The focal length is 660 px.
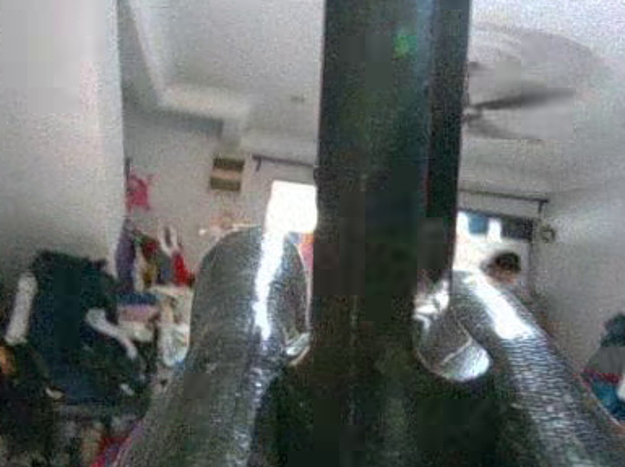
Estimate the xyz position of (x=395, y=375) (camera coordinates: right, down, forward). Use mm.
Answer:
(8, 13, 60)

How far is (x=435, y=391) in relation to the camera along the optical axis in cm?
6.0

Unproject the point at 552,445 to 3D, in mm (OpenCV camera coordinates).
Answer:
(21, 18, 56)

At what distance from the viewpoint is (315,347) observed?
63mm

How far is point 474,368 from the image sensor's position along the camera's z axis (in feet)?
0.204

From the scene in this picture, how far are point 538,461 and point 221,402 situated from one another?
2.8 cm

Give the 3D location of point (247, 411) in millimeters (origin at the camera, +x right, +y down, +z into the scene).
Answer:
(-6, 16, 59)

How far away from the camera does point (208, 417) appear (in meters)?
0.058

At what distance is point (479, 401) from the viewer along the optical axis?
0.200 ft

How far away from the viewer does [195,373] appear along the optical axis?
63mm

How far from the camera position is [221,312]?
7.3cm

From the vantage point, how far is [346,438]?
60 millimetres

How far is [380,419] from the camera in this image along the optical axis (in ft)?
0.195
